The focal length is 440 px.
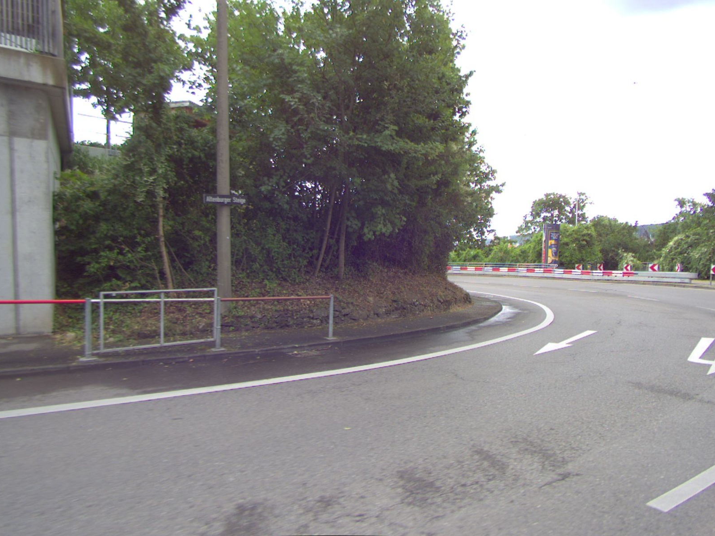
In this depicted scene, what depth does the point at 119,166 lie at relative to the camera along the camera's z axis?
27.1 feet

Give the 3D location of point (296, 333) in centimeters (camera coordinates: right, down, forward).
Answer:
(-133, 136, 941)

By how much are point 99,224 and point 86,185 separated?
77 cm

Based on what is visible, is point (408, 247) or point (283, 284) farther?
point (408, 247)

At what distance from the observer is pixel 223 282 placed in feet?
34.0

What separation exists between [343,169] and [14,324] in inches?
321

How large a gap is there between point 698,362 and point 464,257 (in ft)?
148

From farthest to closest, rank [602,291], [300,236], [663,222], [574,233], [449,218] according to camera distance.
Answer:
[663,222] > [574,233] > [602,291] > [449,218] > [300,236]

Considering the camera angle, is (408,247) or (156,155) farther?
(408,247)

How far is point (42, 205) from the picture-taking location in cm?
802

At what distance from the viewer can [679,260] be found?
3434 cm

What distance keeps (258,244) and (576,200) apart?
56551mm

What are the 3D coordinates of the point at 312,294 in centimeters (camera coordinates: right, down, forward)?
(-119, 65, 1144)

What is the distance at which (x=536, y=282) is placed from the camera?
112ft

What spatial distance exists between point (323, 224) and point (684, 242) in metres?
34.4

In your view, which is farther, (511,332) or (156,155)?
(511,332)

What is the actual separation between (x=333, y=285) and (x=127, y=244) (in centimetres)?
543

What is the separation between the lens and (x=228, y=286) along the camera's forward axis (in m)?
10.1

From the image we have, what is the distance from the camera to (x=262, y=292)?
1042 centimetres

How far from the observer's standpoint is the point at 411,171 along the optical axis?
45.3 ft

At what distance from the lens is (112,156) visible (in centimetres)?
806

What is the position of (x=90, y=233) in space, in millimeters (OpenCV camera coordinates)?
(-6122, -752, 9784)

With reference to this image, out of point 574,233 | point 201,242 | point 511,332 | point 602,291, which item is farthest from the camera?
point 574,233
